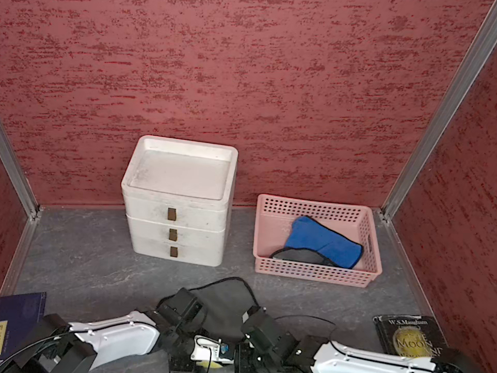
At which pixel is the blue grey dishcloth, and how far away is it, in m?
(309, 240), 1.141 m
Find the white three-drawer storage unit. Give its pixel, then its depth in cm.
(178, 192), 92.7 cm
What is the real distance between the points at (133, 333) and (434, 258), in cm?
89.9
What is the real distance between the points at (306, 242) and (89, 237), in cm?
66.8
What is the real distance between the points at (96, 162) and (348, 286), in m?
0.817
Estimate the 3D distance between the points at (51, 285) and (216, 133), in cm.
62.7
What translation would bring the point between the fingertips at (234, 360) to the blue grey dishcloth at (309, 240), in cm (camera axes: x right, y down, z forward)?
25.6, -28.4, 26.1
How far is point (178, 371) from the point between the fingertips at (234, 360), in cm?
15.2
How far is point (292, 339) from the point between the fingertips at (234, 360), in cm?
22.7
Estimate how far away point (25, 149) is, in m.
1.094
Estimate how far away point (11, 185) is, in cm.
115.4
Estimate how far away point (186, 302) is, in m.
0.739
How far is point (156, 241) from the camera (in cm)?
104.2
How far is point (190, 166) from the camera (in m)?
1.005
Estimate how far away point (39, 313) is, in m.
0.979
